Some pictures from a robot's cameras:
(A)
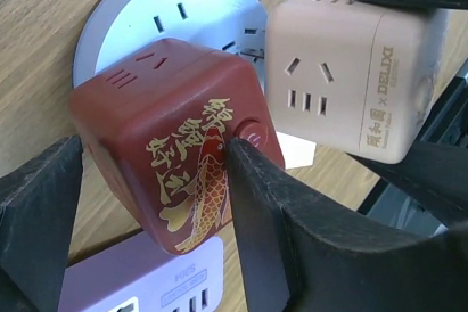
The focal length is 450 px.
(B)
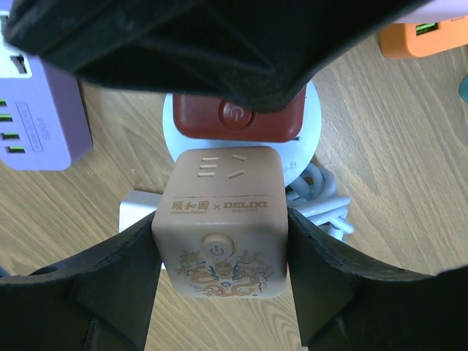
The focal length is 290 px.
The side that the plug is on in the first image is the right.
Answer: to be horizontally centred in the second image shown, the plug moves right.
